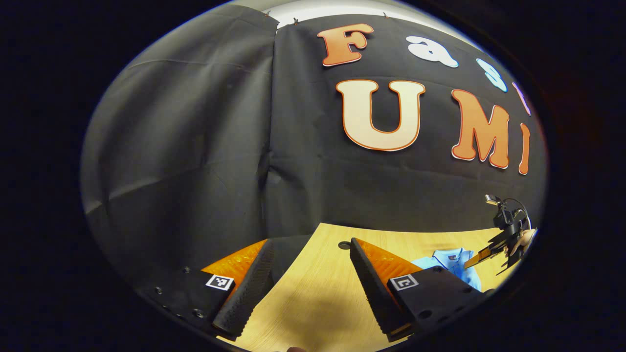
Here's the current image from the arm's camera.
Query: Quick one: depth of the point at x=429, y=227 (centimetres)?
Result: 54.9 cm
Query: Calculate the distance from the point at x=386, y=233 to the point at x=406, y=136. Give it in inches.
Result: 18.8 in
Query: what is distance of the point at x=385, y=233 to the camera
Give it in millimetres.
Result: 615 mm
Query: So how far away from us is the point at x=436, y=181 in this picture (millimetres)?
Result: 474 mm
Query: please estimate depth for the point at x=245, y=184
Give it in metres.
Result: 0.515 m
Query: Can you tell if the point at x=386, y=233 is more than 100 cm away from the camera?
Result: no
